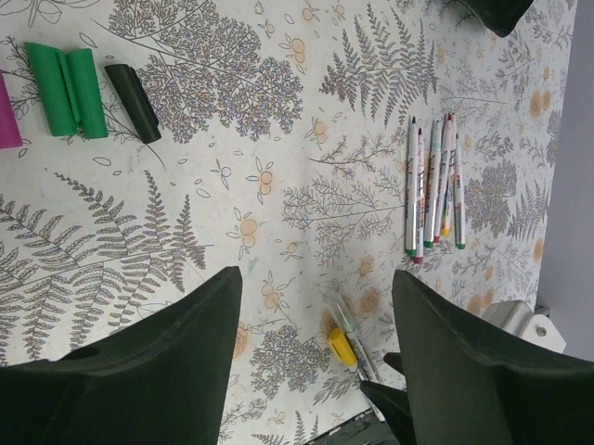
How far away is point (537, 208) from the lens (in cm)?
60.7

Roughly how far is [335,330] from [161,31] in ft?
0.841

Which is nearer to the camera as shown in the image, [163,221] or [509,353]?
[509,353]

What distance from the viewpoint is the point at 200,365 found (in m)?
0.099

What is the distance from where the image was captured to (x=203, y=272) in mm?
262

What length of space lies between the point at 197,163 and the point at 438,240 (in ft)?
0.905

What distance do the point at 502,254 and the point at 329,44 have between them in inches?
15.95

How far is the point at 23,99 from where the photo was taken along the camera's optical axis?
0.192 meters

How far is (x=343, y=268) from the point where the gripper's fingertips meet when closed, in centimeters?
19.9

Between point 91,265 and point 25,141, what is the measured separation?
0.224 feet

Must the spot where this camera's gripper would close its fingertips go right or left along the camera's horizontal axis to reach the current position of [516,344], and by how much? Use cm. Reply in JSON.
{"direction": "right", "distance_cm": 3.6}

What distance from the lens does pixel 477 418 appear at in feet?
0.220

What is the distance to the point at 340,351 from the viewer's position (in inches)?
13.52

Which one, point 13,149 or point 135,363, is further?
point 13,149

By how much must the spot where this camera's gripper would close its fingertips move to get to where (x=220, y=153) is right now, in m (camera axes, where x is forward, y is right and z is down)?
(0.108, -0.056, -0.064)

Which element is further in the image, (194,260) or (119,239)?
(194,260)

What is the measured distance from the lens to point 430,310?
0.323ft

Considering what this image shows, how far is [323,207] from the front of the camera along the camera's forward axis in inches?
12.54

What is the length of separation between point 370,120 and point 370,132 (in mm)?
10

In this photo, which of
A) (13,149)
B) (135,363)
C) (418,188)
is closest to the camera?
(135,363)

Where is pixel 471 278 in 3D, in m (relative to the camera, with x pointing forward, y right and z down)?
(0.495, 0.224, 0.072)

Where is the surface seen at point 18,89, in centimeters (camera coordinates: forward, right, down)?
(19.1, -12.7, -6.1)

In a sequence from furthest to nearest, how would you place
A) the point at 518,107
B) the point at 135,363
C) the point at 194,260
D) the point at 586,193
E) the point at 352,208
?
the point at 586,193 → the point at 518,107 → the point at 352,208 → the point at 194,260 → the point at 135,363

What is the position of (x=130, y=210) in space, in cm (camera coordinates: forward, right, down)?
(22.8, -9.2, -0.6)

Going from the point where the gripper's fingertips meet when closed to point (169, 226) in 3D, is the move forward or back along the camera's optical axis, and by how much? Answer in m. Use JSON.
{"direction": "forward", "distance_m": 0.095}

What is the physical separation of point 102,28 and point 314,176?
0.163 meters

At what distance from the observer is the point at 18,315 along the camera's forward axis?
203 millimetres
